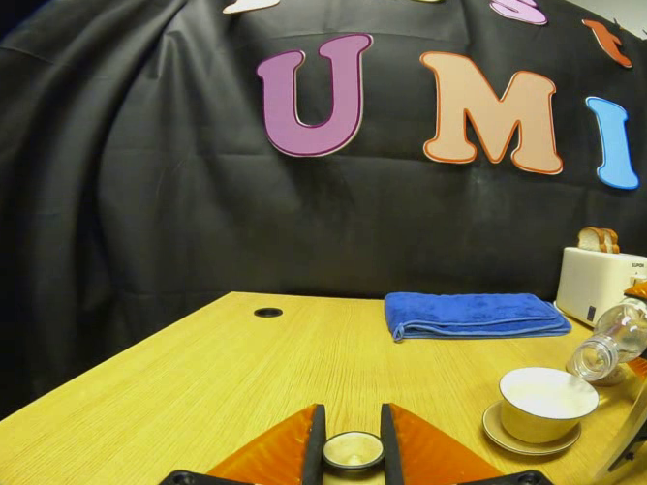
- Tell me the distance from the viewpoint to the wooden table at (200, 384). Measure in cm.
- about 28.7 cm
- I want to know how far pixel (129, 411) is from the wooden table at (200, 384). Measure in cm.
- about 9.3 cm
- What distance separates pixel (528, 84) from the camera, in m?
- about 0.514 m
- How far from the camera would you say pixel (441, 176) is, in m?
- about 0.591 m
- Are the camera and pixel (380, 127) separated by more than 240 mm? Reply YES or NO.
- YES
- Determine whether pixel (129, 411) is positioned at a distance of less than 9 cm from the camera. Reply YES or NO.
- NO
